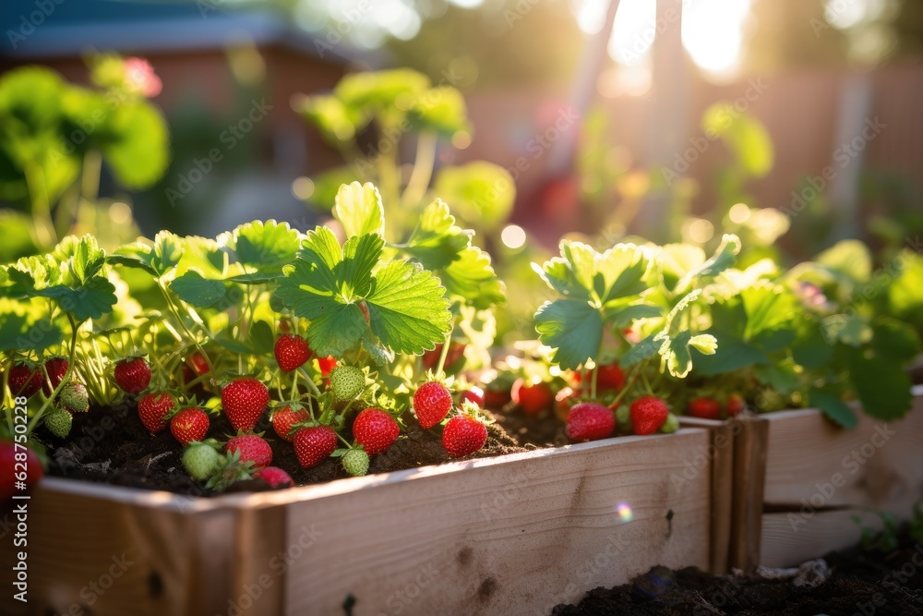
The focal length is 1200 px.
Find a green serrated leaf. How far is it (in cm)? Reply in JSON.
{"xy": [408, 308], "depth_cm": 81.5}
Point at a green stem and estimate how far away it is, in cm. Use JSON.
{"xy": [63, 380], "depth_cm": 81.5}
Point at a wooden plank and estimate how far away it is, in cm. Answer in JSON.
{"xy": [720, 485], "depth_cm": 96.2}
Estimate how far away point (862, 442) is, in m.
1.089
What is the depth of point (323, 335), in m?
0.787
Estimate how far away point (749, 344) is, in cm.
98.5
